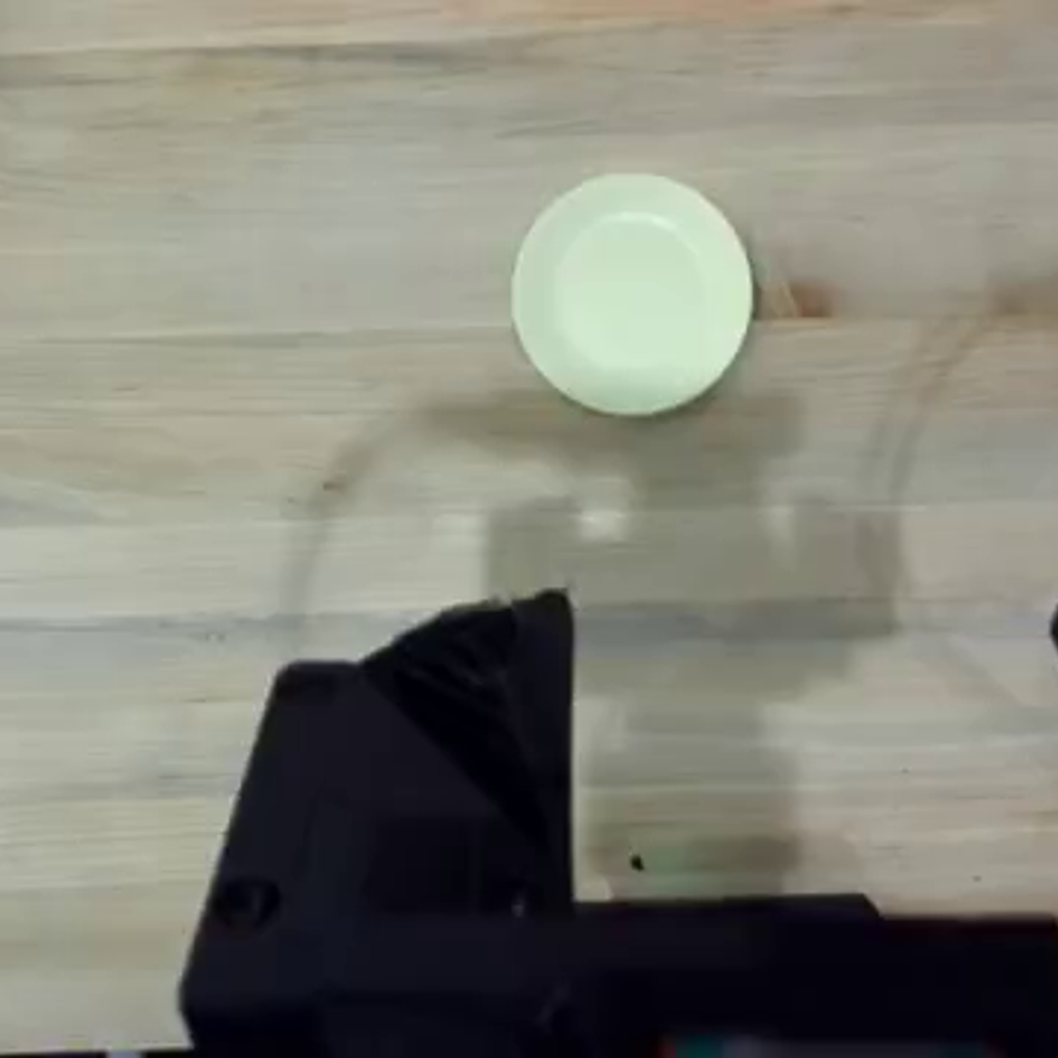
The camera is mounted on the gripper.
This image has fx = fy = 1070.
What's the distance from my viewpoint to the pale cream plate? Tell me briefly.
It's about 0.520 m away.
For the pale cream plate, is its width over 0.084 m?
Yes.
